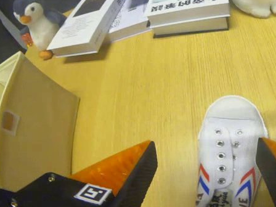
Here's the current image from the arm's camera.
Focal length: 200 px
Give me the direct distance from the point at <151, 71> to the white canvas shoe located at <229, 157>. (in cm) 23.7 centimetres
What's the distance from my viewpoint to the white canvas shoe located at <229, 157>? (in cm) 20.5 centimetres
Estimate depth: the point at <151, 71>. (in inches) 15.0 inches
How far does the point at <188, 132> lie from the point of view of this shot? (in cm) 29.6 centimetres
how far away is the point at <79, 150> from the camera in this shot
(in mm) 387 millimetres
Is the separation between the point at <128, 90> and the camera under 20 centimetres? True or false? false
